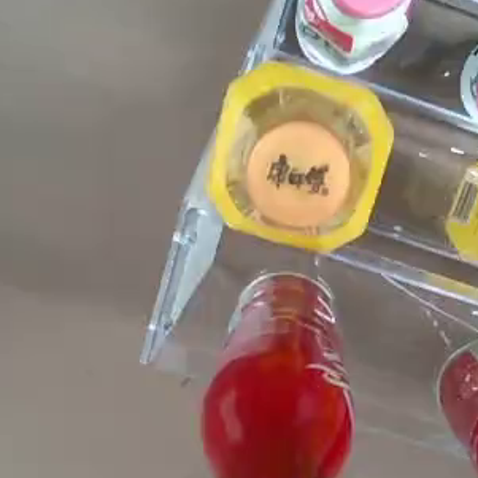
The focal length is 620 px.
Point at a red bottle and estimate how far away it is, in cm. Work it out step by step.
Pixel: (278, 391)
Endpoints: (207, 453), (348, 453)
Span in the image = 348 - 207 = 141 px
True span ≈ 4.1 cm
Depth = focal length · true span / span in the image = 620 · 4.1 / 141 = 18.0 cm
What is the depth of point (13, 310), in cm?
51.0
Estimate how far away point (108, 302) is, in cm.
50.6
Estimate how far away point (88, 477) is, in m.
0.558
